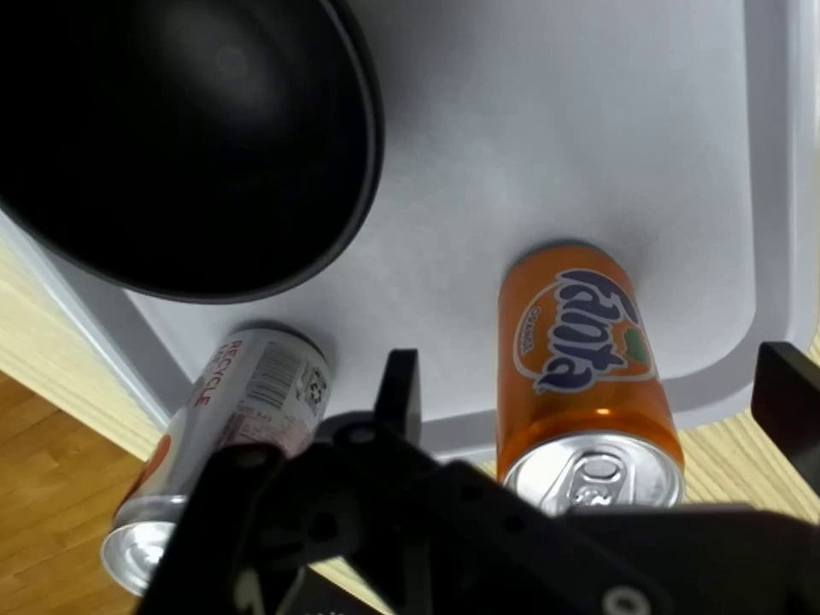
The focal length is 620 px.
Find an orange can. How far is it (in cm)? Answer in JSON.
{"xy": [588, 447], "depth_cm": 17.5}
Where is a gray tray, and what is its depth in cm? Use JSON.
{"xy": [603, 122], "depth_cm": 22.6}
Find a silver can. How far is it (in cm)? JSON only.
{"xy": [257, 402], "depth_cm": 24.4}
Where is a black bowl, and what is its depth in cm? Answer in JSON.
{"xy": [162, 125], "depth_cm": 21.3}
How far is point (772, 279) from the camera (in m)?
0.252
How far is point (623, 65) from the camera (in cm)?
21.4
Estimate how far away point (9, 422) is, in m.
1.395
